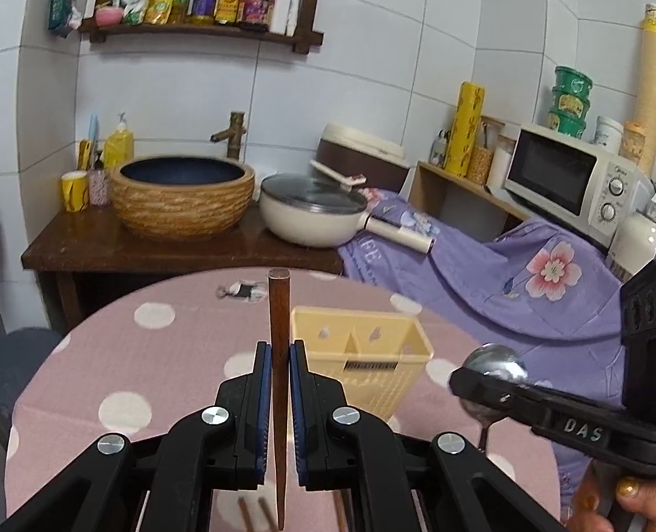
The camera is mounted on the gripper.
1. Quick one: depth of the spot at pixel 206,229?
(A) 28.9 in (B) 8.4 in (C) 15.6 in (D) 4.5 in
(A)
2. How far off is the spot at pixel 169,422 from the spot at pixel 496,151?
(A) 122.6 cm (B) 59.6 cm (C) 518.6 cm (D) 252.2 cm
(A)
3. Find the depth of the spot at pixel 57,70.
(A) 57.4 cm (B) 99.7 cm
(A)
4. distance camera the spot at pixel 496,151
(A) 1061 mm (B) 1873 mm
(A)
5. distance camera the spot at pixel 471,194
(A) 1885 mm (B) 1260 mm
(B)
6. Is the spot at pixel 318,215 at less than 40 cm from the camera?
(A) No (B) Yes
(A)
